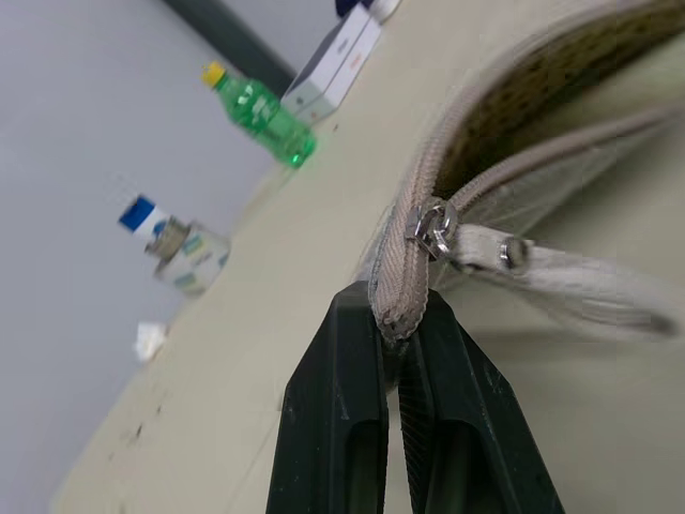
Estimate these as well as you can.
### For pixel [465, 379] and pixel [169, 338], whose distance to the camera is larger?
Pixel [169, 338]

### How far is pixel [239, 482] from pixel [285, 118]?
0.409 m

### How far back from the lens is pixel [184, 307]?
0.580 m

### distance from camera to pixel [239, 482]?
0.263 m

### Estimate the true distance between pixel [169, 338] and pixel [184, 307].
0.047 m

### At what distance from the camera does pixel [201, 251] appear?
0.541 m

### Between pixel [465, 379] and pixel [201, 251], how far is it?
0.518 m

